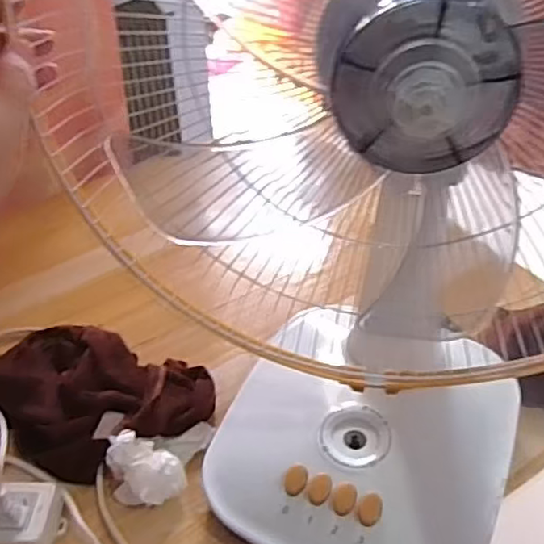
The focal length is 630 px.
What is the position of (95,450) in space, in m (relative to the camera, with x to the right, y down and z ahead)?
(-0.163, 0.165, 0.579)

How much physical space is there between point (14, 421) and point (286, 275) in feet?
1.099

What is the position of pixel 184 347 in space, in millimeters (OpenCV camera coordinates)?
(-98, 84, 706)

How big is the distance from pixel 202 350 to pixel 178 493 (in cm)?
17.7

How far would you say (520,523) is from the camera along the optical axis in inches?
42.50

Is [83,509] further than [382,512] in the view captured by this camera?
Yes

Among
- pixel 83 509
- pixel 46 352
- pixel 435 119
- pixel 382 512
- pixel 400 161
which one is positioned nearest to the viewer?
pixel 435 119

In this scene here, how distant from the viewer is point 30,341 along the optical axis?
2.206ft

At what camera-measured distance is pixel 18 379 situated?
1.992 feet

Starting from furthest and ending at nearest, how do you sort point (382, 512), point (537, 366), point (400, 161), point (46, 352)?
point (46, 352) → point (382, 512) → point (537, 366) → point (400, 161)

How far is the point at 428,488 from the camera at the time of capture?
0.511 meters

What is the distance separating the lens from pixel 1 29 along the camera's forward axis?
1.080 feet

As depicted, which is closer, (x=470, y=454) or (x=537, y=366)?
(x=537, y=366)

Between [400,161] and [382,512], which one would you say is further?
[382,512]

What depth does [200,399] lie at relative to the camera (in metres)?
0.622

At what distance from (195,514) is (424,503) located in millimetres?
198

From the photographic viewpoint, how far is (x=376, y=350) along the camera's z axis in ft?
1.909

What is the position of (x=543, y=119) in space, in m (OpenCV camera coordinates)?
(0.161, -0.090, 0.382)

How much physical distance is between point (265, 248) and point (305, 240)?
0.047m

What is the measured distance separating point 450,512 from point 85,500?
311 millimetres

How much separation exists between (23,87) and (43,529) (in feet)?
1.220

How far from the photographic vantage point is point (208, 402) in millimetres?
626

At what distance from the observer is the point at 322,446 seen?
1.744 ft
